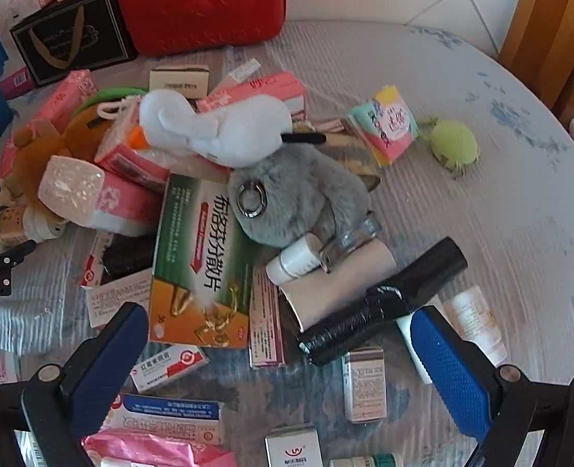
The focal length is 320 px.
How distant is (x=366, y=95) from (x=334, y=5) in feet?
1.06

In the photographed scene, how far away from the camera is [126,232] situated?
0.902 feet

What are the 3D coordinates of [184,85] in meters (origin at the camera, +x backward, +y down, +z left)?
(-0.342, -0.180, 0.125)

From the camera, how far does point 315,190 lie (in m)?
0.25

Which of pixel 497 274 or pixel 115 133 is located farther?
pixel 497 274

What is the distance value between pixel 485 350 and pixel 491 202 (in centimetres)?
21.1

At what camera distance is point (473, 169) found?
0.38 meters

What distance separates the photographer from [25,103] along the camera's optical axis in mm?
478

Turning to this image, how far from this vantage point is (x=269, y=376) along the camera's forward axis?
0.869ft

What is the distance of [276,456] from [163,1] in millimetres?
617

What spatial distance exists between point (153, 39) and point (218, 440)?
61.5 cm

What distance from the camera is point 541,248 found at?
31.6 centimetres

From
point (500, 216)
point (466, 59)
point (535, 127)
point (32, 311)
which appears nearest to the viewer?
point (32, 311)

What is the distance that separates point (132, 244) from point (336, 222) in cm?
20.2

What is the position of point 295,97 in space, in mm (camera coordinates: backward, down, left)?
(-323, -148, -10)

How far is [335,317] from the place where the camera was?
0.825 ft

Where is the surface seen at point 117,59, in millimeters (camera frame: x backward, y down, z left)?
(-520, -361, 357)

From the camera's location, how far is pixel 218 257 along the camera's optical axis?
26.7cm

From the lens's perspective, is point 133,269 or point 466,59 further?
point 466,59

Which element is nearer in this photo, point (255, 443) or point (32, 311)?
point (255, 443)

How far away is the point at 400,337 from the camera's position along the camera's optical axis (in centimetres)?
27.8

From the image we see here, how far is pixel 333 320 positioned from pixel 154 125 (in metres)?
0.21

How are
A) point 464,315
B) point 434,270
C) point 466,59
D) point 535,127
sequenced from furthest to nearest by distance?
point 466,59 > point 535,127 > point 464,315 > point 434,270
